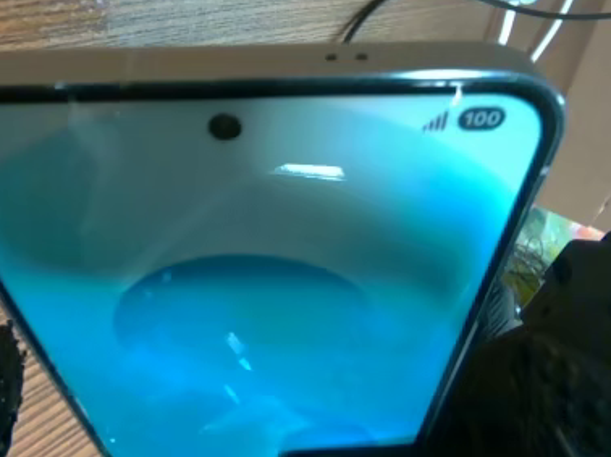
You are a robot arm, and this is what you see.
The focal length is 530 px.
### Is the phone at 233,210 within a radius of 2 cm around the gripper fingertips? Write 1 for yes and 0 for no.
0

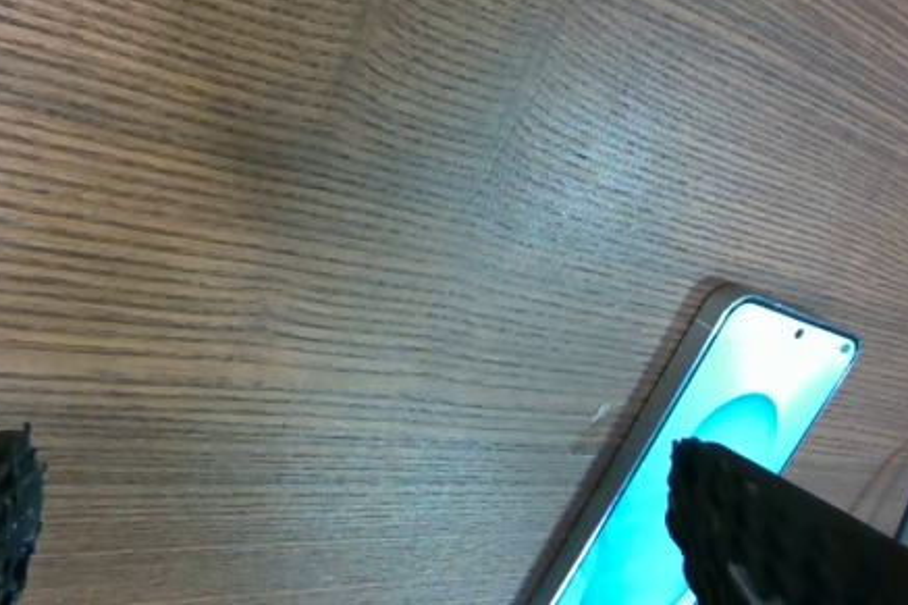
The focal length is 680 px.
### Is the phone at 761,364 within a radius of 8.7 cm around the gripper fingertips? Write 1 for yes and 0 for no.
0

